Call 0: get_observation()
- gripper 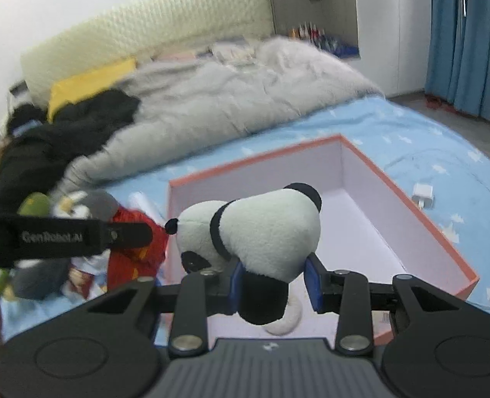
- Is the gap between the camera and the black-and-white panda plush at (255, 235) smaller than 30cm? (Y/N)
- Y.
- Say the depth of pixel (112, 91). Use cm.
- 94.1cm.
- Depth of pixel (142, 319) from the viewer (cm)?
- 7.0cm.
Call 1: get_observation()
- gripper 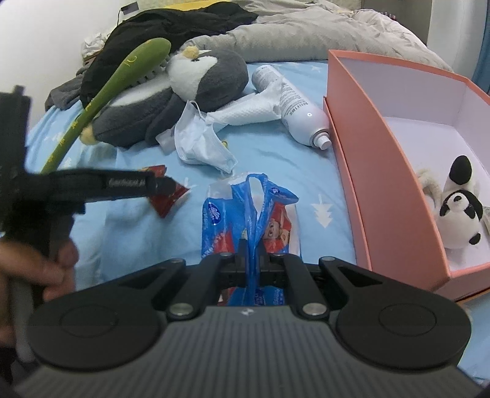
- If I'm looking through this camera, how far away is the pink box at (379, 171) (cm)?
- 15.3cm.
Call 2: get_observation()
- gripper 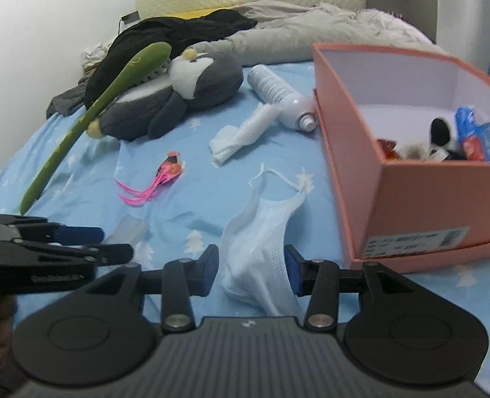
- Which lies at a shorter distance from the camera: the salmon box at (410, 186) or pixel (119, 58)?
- The salmon box at (410, 186).
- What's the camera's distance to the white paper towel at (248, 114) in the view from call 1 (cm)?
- 32.9cm.
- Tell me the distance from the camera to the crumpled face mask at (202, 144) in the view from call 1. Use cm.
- 28.5cm.
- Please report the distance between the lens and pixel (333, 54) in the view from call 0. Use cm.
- 156.1cm.
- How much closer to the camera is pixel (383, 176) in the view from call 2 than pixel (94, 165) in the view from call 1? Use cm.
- 23.1cm.
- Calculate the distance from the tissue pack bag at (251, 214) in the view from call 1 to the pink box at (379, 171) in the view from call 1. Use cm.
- 10.4cm.
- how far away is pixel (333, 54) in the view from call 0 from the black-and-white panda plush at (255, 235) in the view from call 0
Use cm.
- 178.4cm.
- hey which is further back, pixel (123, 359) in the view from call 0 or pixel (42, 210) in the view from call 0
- Pixel (42, 210) in the view from call 0.
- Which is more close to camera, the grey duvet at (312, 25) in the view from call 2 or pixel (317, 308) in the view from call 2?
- Pixel (317, 308) in the view from call 2.
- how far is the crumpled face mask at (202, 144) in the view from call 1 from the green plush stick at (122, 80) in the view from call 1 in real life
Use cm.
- 19.1cm.
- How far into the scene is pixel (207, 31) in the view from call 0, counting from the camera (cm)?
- 165.1cm.
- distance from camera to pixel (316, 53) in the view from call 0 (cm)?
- 104.7cm.
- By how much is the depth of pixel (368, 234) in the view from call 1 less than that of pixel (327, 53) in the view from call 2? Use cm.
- 15.9cm.
